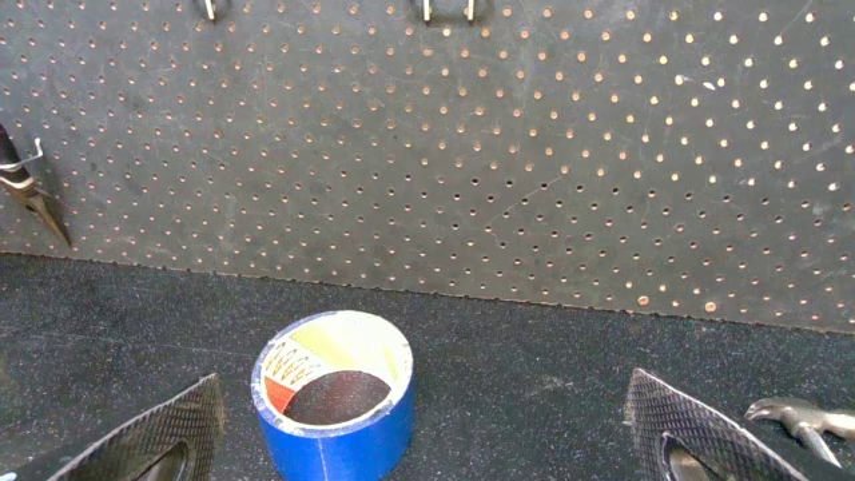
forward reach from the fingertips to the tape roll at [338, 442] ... 2.5 inches
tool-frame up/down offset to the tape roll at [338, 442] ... 4.2 inches down
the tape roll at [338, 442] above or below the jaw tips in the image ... below
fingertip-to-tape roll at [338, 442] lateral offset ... 1.7 inches to the left
